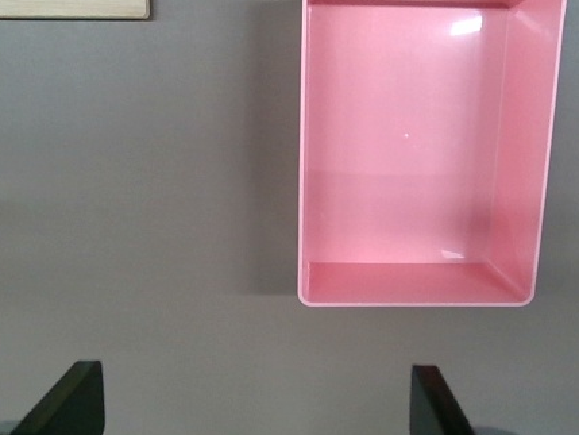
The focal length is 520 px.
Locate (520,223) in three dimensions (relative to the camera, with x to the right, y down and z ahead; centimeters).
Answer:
(24.3, 0.6, 54.6)

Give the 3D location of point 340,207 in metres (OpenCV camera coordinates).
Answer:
(0.059, -0.012, 0.603)

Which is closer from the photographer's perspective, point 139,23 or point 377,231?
point 139,23

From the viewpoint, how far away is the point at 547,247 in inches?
24.32

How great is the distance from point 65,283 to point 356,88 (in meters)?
0.41

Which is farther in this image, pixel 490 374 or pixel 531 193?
pixel 490 374

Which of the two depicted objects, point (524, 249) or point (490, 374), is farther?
point (490, 374)

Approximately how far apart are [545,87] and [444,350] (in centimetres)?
33.4

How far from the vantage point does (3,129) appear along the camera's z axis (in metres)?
0.58

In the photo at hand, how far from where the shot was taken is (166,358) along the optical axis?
652 millimetres

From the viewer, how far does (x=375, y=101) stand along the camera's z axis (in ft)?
1.88

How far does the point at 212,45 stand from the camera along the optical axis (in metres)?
0.56

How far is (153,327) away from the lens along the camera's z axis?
0.64 m

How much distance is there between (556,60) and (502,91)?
0.319 feet

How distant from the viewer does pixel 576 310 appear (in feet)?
2.09

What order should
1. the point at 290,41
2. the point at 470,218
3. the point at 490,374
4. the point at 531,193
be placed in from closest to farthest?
the point at 531,193 → the point at 290,41 → the point at 470,218 → the point at 490,374

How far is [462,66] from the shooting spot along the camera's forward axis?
0.56 m

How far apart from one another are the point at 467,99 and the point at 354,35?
0.14 m

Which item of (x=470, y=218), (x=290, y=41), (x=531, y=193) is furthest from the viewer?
(x=470, y=218)

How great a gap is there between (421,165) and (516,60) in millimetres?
150

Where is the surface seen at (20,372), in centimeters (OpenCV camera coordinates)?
(-33.0, 18.9, 65.6)

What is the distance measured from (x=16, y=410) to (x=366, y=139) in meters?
0.55

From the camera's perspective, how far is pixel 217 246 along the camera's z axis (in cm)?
61.6
